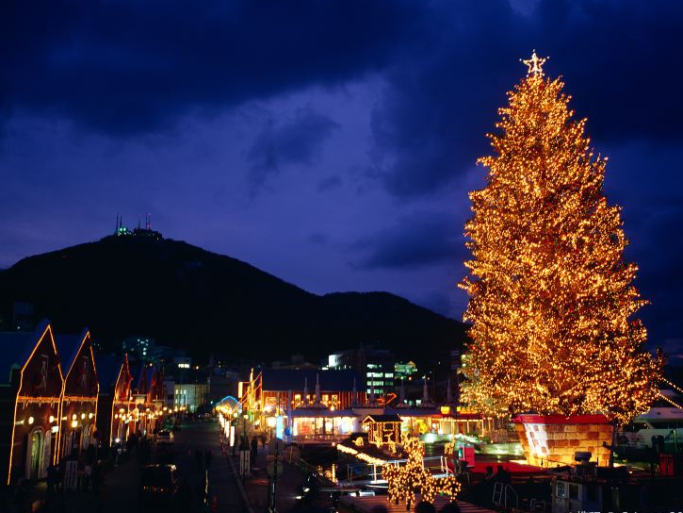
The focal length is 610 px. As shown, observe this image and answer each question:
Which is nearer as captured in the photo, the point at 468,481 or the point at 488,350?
the point at 468,481

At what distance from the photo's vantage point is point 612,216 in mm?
25913

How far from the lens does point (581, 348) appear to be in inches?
976

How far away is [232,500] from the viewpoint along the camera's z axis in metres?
26.1

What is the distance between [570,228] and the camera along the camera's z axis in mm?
25879

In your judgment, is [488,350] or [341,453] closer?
[488,350]

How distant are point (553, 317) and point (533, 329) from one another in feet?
3.43

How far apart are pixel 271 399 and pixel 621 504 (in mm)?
63781

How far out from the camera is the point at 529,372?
25494 mm

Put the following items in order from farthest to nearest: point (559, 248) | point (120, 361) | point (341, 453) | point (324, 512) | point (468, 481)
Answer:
1. point (120, 361)
2. point (341, 453)
3. point (559, 248)
4. point (468, 481)
5. point (324, 512)

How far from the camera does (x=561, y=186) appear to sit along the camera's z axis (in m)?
26.5

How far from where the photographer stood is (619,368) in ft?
81.9

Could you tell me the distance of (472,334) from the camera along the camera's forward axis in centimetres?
2919

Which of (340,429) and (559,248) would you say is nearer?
(559,248)

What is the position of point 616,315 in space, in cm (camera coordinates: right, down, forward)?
(1135, 243, 2511)

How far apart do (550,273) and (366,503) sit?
1551 cm

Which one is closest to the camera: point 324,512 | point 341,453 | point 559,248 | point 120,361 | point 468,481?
point 324,512

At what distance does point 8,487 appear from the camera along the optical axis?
2786 centimetres

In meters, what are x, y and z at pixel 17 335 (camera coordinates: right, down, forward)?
(-17.06, 4.14, 32.00)

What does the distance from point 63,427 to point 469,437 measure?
2776cm

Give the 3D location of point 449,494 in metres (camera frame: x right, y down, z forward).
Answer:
(2.62, 5.75, 14.71)

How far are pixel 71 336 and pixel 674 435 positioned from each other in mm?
39571

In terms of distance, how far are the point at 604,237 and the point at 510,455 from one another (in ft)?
35.8
